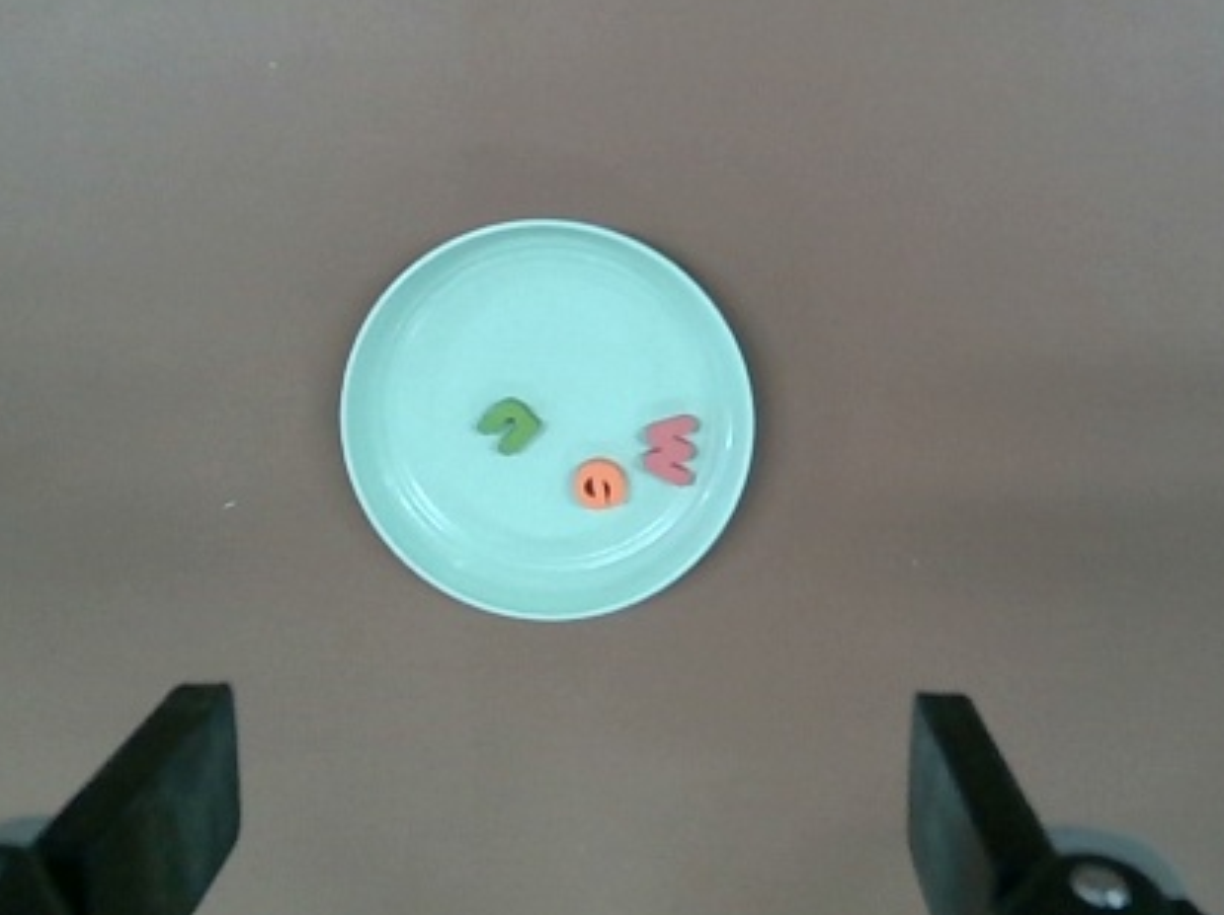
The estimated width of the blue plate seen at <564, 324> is 19.8 cm.
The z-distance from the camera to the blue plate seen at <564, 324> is 56.0 cm.
